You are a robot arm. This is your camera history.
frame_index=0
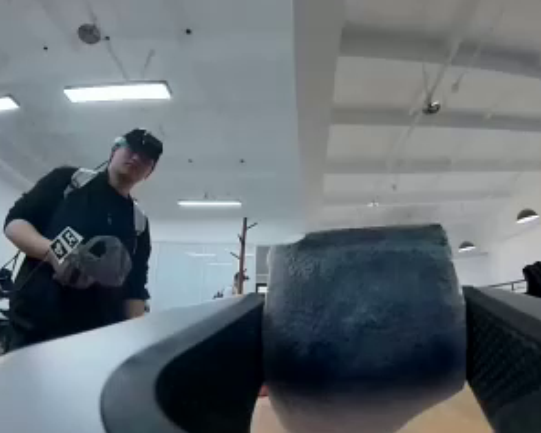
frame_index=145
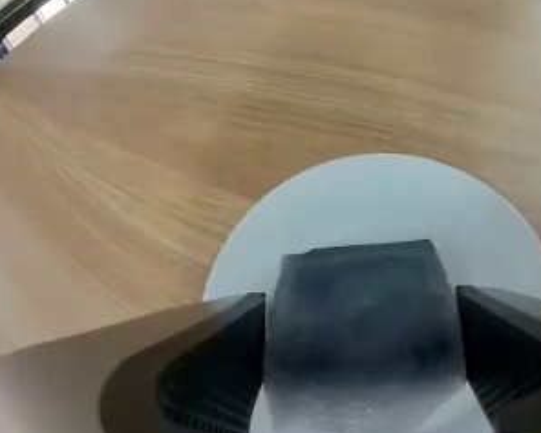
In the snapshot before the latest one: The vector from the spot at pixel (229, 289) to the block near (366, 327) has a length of 20 feet.
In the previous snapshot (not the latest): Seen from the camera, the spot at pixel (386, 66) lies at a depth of 9 feet.
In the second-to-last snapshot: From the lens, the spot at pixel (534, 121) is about 11 feet away.
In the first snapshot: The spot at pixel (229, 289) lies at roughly 19 feet from the camera.
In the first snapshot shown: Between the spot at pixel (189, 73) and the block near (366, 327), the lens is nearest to the block near (366, 327).
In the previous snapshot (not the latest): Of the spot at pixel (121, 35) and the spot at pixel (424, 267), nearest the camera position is the spot at pixel (424, 267).
